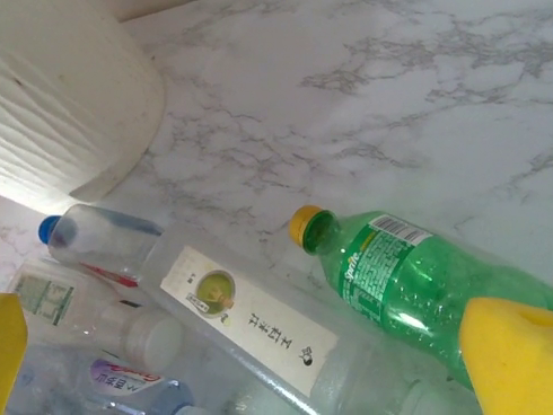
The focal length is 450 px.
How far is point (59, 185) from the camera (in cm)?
43.2
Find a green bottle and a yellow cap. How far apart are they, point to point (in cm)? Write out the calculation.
Green bottle: pixel (400, 274), depth ≈ 22.6 cm
Yellow cap: pixel (306, 212), depth ≈ 30.2 cm
Gap across the image ≈ 4.2 cm
Depth gap = 30.2 - 22.6 = 7.6 cm
Straight-line distance = sqrt(gap across the image^2 + depth gap^2) = sqrt(4.2^2 + 7.6^2) = 8.7 cm
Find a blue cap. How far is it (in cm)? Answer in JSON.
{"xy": [49, 223], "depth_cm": 42.2}
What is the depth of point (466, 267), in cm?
21.4
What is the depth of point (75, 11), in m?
0.387
